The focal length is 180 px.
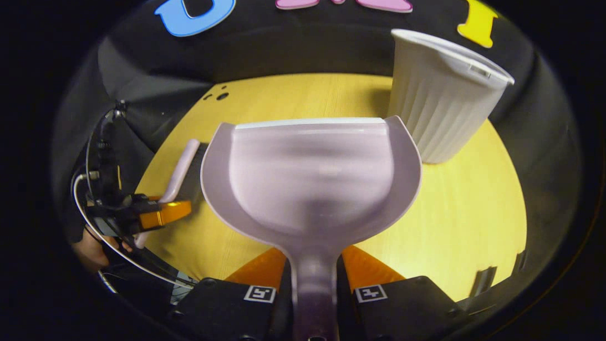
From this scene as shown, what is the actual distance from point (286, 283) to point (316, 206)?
0.297 ft

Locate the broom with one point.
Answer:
(180, 169)

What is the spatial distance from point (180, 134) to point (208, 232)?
354 millimetres

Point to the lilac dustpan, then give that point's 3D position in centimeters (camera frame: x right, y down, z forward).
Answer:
(310, 177), at (0.8, 0.8, 17.5)

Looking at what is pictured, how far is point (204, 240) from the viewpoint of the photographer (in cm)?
24.1

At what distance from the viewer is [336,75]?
46.2cm

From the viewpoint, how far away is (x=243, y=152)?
192 millimetres

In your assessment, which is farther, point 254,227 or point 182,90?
point 182,90

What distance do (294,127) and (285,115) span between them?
0.212 meters

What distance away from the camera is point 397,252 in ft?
0.611

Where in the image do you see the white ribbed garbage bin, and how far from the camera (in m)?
[443,100], 0.132 m

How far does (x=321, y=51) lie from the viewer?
412mm

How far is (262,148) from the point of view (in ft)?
0.623

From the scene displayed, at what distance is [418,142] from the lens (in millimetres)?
205

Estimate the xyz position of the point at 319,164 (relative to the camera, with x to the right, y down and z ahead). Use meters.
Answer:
(0.016, -0.007, 0.177)

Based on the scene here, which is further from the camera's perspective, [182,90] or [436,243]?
[182,90]

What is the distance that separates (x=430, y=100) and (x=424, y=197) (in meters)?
0.160

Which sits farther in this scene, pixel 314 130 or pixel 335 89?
pixel 335 89

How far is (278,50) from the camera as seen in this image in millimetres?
424

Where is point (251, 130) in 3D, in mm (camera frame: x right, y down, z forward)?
(-59, -51, 192)
